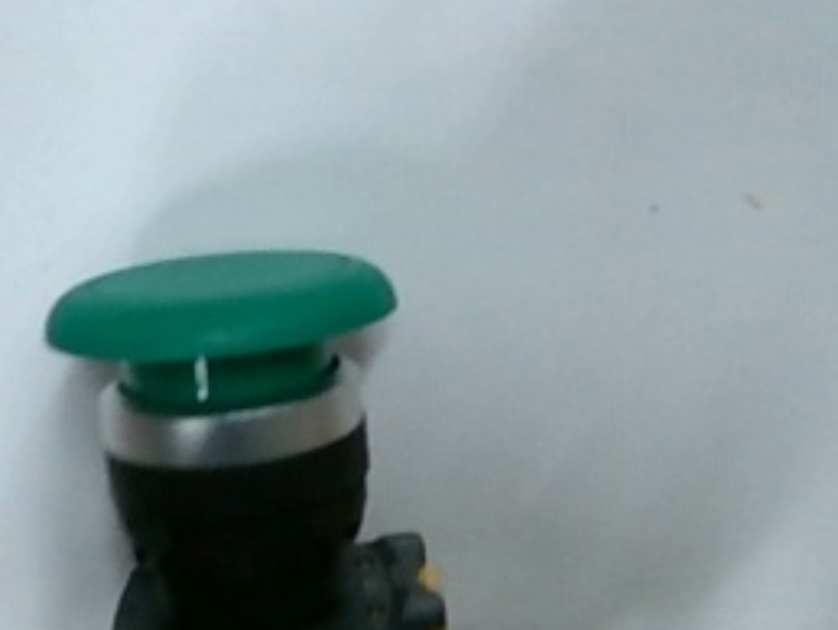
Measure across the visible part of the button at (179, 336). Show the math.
Physical size ≈ 3.8 cm
Opposite edges: (57, 347), (381, 319)
Size in pixels = √((381 - 57)² + (347 - 319)²) = 325 px
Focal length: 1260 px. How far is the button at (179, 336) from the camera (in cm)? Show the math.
Depth = focal length × physical size / size in pixels = 1260 × 3.8 / 325 = 14.7 cm
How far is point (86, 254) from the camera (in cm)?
18.8
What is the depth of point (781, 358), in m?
0.194
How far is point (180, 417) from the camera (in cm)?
13.5
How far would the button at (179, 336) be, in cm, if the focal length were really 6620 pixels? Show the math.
Depth = focal length × physical size / size in pixels = 6620 × 3.8 / 325 = 77.4 cm
